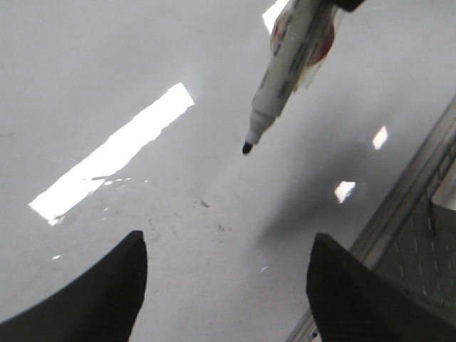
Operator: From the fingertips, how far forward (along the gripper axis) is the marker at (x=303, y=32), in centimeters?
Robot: about 6.2 centimetres
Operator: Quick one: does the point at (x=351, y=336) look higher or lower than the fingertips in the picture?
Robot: lower
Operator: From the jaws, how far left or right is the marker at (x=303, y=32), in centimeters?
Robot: 3.3 centimetres to the right
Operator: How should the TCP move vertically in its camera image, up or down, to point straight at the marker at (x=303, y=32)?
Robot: up
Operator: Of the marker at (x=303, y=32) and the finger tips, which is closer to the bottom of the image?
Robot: the finger tips
